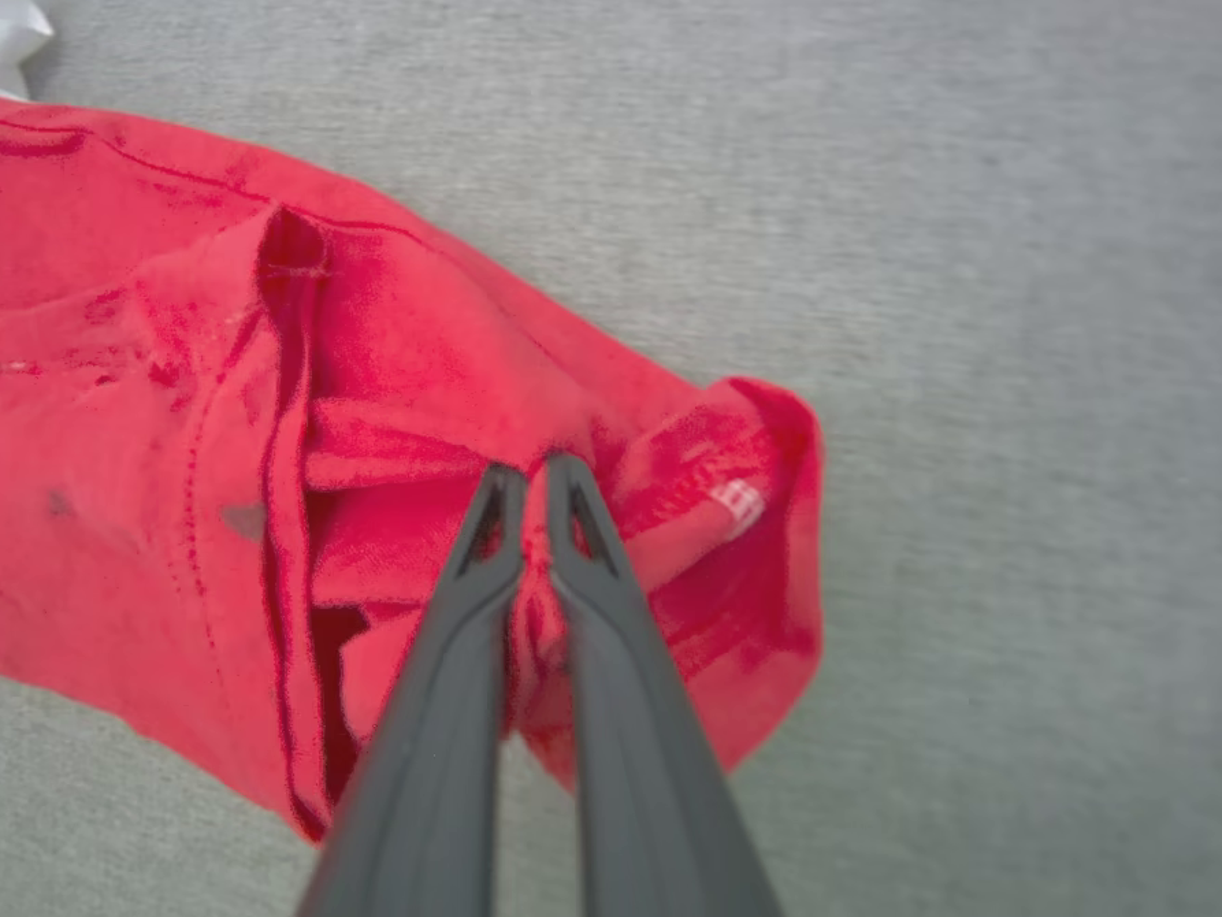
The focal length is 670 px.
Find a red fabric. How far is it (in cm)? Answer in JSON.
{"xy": [132, 522], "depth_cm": 11.4}
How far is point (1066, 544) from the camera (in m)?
0.125
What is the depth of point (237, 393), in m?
0.117
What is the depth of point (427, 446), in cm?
11.4
